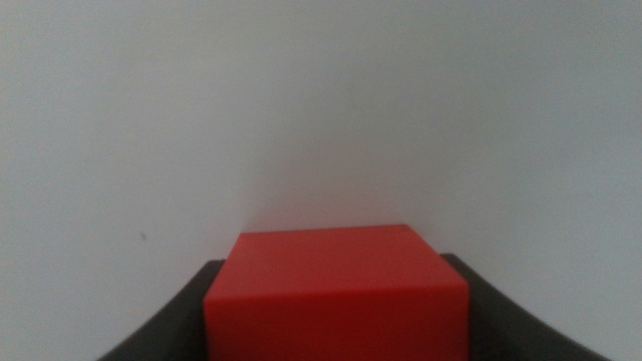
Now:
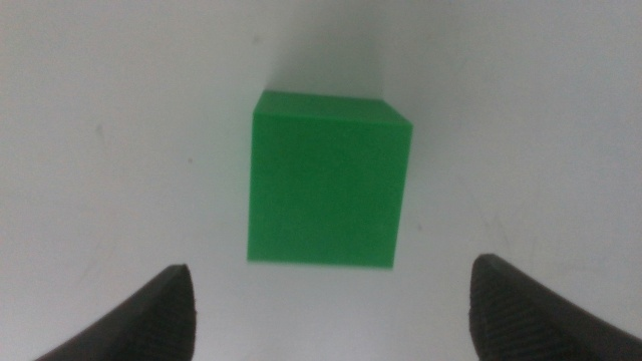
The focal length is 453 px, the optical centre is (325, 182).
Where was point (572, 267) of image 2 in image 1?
out of view
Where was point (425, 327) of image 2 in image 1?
out of view
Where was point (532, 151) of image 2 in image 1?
out of view
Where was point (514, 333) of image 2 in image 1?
on the gripper
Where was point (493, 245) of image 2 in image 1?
out of view
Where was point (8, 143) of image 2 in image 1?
out of view
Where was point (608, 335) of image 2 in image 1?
on the gripper
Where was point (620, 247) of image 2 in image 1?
out of view
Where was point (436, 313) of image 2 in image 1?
out of view
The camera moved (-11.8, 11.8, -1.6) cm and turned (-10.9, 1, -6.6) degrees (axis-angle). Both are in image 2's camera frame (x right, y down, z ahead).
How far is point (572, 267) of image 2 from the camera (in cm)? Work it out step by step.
In image 1: out of view, so can't triangulate
Depth by eye ≈ 21.3 cm
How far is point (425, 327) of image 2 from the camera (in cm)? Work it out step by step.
In image 1: out of view, so can't triangulate
Depth by eye ≈ 21.8 cm
